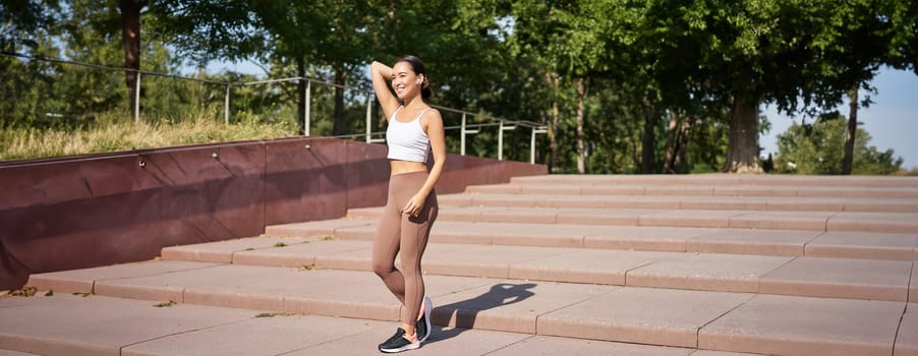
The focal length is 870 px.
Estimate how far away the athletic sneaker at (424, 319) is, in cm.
568.0
